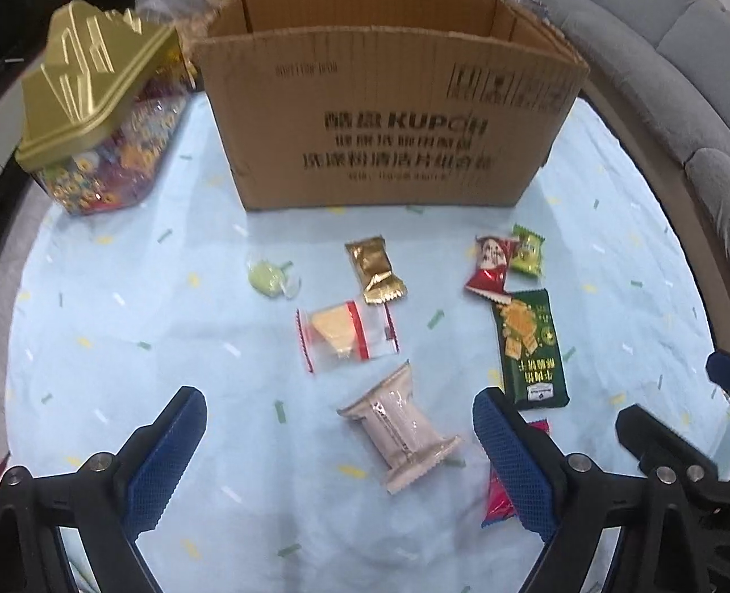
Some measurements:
Distance of the surface at column 349, row 571 from the lens? -> Approx. 16.2 cm
Say the depth of the surface at column 416, row 580. -> Approx. 16.1 cm
distance from camera to the surface at column 404, row 508? -> Approx. 18.2 cm
I'm wondering how far the surface at column 209, row 53 is from the surface at column 416, row 580. -> Approx. 32.1 cm
Give me the range from the camera to the surface at column 209, row 53. -> Approx. 13.4 cm
From where the camera sits, does the surface at column 468, row 455 lie nearer than the surface at column 227, row 59? -> No
what is distance of the surface at column 483, row 381 to the camera -> Approx. 21.9 cm
